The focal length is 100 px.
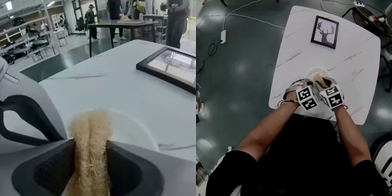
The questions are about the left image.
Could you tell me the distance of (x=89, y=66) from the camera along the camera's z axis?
1.022 feet

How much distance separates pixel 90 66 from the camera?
31.0 centimetres

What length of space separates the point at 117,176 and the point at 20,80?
134mm

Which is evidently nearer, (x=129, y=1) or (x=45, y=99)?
(x=45, y=99)

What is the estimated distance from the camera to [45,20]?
2428 mm

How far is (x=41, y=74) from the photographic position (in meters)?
2.208

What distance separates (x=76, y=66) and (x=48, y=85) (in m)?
0.108

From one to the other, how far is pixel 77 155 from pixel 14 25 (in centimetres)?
338.1

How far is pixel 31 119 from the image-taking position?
0.120 metres

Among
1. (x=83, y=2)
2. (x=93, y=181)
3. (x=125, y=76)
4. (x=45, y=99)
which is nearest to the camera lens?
(x=93, y=181)

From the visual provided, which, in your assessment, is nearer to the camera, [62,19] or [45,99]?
[45,99]

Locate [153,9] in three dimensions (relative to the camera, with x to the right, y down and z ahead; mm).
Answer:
(1988, -3025, 2678)

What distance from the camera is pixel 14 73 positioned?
9.1 cm

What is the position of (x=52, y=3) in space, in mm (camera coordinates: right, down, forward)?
(-2116, -4457, 3510)

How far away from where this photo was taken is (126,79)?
237 mm

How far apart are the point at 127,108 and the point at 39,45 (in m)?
3.311

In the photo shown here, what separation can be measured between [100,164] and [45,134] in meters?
0.081

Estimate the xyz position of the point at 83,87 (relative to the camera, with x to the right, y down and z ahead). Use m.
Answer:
(-0.032, -0.024, 0.236)

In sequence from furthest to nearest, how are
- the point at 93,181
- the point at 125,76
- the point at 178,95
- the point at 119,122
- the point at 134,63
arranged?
the point at 134,63
the point at 125,76
the point at 178,95
the point at 119,122
the point at 93,181

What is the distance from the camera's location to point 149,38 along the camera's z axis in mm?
2798

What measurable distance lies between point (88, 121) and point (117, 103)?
89mm

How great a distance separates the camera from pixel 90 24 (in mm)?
1682

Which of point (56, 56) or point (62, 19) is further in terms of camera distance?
point (62, 19)
